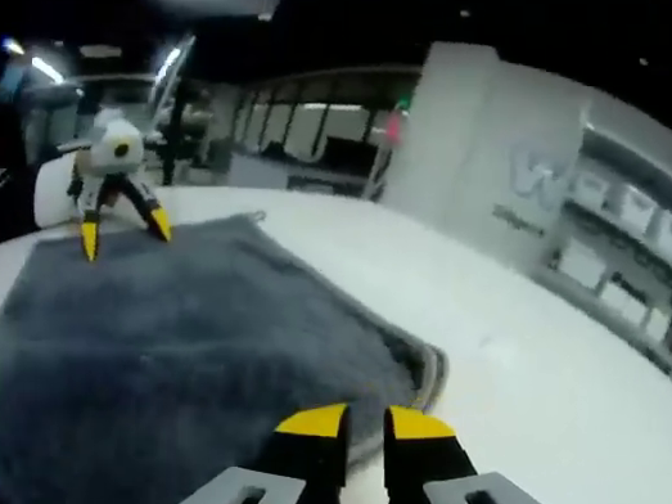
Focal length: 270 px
(1) Does the gap between the lens and the surface at (569, 221) exceed 3 m?
A) No B) Yes
Solution: A
(2) Please compare the surface at (252, 139) and the surface at (320, 112) and say which is nearer to the camera.
A) the surface at (320, 112) B) the surface at (252, 139)
Solution: A
(3) Determine whether the surface at (192, 337) or the surface at (455, 161) is closer to the camera.
A) the surface at (192, 337) B) the surface at (455, 161)
Solution: A
(4) At what distance from the camera does the surface at (400, 235) appear?
A) 0.36 m B) 0.66 m
Solution: B
(5) Tell me how far it is between the surface at (569, 221) and the surface at (455, 161).
A) 0.65 m B) 1.19 m
Solution: B
(6) How far is the surface at (395, 273) from me, looking through this camera?
A) 0.41 m B) 0.71 m
Solution: A
